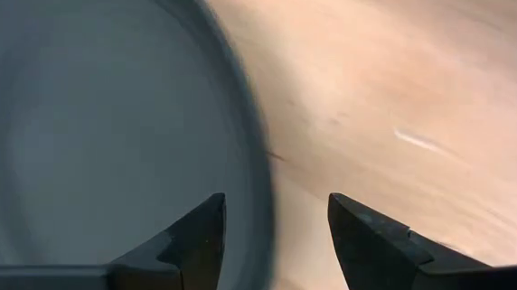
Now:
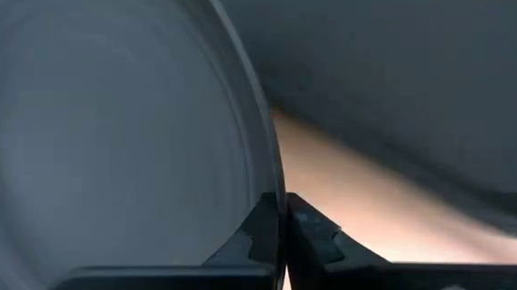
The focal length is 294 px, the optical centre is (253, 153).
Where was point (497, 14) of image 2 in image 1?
out of view
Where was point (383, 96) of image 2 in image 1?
out of view
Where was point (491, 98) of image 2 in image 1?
out of view
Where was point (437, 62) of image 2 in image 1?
out of view
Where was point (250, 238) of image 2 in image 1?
on the gripper
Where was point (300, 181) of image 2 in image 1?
[418, 77]
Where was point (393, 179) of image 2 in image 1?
out of view
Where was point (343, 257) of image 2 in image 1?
on the gripper
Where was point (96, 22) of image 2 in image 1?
out of view
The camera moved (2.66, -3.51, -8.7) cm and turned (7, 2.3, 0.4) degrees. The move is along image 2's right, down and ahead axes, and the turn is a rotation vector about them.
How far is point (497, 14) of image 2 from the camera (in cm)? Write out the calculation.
Match in image 1: out of view, so can't triangulate
Depth by eye ≈ 16.7 cm
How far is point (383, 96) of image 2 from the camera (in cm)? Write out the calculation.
Match in image 1: out of view, so can't triangulate
Depth by eye ≈ 18.5 cm
